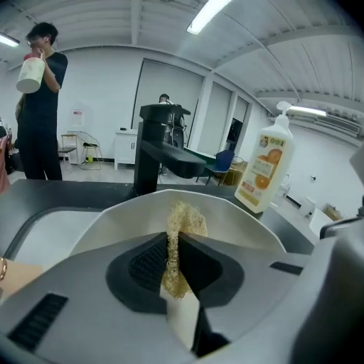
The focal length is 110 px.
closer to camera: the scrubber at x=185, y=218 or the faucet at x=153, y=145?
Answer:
the scrubber
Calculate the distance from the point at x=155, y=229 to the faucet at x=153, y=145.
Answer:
0.158 m
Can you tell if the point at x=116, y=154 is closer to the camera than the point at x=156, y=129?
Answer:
no
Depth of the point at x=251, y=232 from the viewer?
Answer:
0.184 m
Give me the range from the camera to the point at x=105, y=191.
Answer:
0.212 m
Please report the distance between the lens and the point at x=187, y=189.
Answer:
0.323 m
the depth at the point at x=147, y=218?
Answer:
0.191 m
